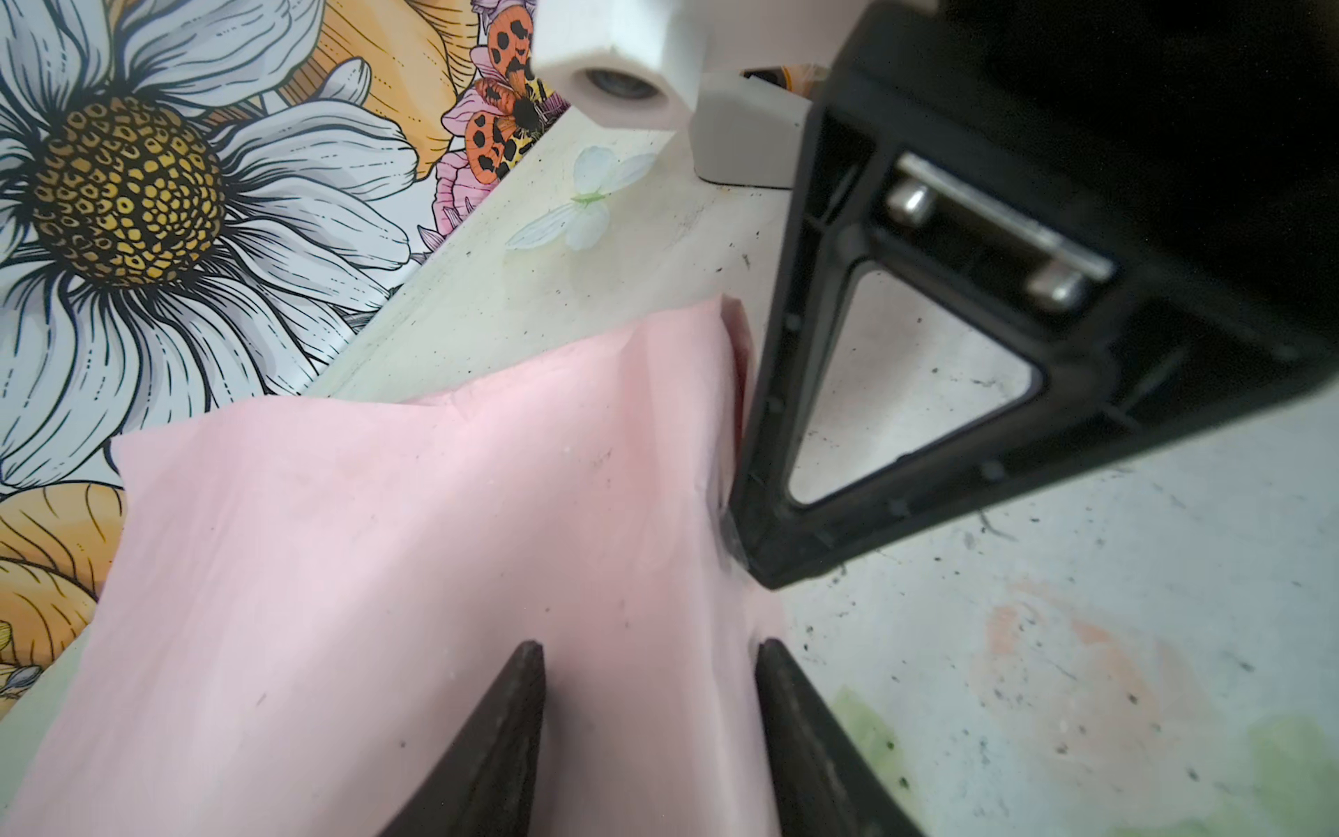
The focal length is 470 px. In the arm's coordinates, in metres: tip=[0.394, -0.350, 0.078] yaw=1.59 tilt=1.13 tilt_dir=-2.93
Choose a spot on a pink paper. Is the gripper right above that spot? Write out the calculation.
Pink paper: pixel (351, 547)
Going straight down, the gripper lands at: (649, 675)
Gap right in the picture ~ -0.070 m
Gap up in the picture ~ 0.028 m
Picture right, in the arm's axes = (cos(yaw), sin(yaw)) = (cos(1.59), sin(1.59)) = (-0.019, 1.000)
Picture up, in the arm's axes = (-sin(yaw), cos(yaw)) = (-1.000, -0.019)
Move = gap right * picture right + gap up * picture up = -0.070 * (-0.019, 1.000) + 0.028 * (-1.000, -0.019) = (-0.027, -0.071) m
Target = tip + move = (0.394, -0.350) + (-0.027, -0.071) = (0.367, -0.421) m
Length of the move = sqrt((-0.027)**2 + (-0.071)**2) = 0.076 m
Lined up (within 0.02 m)? 0.076 >= 0.02, so no
